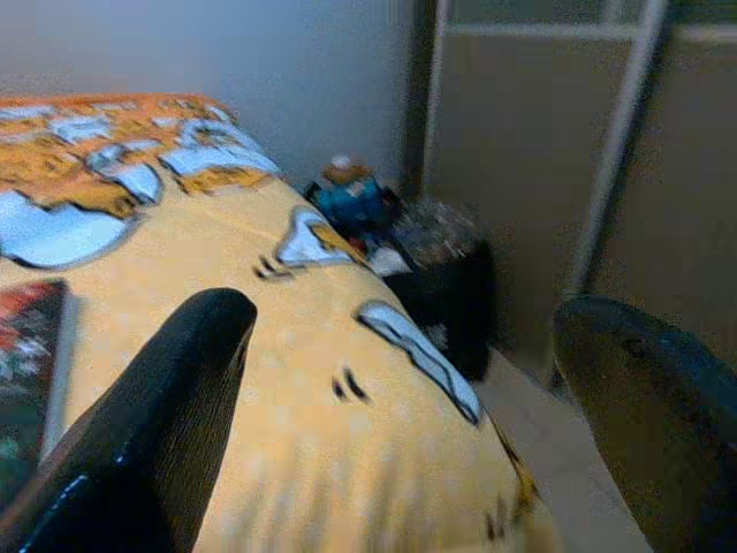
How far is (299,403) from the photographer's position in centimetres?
28.1

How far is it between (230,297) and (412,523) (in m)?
0.227

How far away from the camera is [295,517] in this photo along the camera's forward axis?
24.0 cm

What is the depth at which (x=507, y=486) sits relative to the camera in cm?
31.7

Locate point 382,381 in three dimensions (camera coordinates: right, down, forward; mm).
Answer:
(9, 73, 306)

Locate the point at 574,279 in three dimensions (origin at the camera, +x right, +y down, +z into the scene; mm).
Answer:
(436, 18, 988)

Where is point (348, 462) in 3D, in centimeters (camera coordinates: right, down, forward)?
(-1.2, 10.8, 26.1)

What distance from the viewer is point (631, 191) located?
0.872m

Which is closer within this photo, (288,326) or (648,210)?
(288,326)

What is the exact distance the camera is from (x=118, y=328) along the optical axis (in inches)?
12.66

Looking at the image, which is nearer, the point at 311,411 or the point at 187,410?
the point at 187,410

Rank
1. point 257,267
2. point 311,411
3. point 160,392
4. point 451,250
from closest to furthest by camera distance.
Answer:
point 160,392
point 311,411
point 257,267
point 451,250

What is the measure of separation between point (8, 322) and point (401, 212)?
98.2 centimetres

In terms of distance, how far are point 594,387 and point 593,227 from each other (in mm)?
935

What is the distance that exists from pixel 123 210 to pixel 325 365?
1.060 ft

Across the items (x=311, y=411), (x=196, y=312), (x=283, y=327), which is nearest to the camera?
(x=196, y=312)

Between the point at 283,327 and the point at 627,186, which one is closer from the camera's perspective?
the point at 283,327

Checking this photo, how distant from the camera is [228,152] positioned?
73.5 cm

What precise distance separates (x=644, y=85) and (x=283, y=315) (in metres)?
0.807

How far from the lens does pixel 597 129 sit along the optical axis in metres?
0.893

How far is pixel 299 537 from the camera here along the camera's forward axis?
238 mm

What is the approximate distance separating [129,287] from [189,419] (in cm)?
34.2

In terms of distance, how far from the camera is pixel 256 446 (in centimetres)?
25.7
